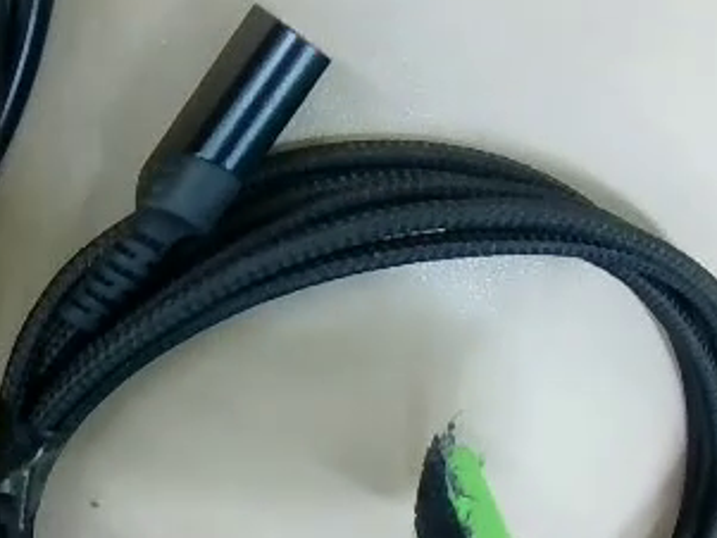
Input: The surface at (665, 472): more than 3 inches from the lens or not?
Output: yes
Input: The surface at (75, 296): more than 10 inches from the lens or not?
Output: no
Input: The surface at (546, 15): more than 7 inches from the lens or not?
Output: no
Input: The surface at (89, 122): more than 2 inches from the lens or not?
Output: yes
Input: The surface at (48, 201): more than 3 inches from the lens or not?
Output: yes
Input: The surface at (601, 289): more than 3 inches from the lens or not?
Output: yes
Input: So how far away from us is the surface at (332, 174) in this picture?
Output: about 5.2 inches
